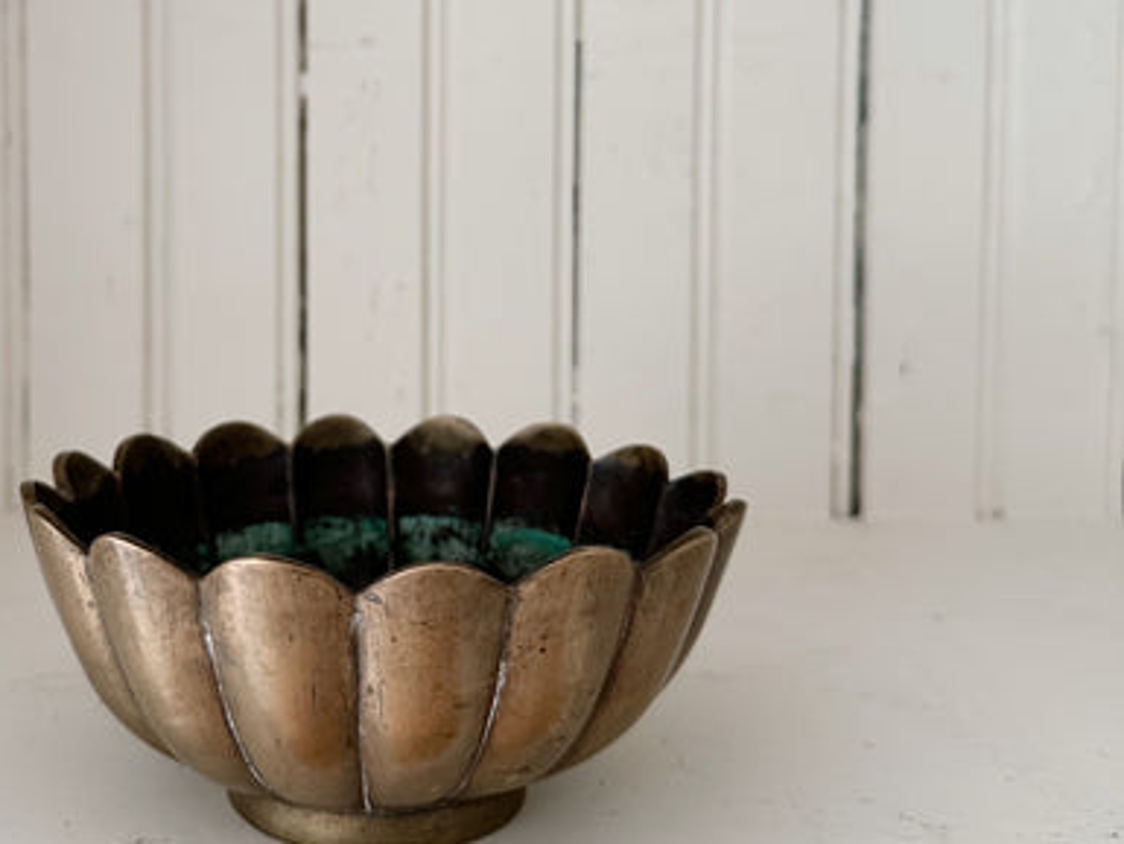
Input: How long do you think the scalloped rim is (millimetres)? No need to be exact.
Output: I make the scalloped rim about 150 millimeters.
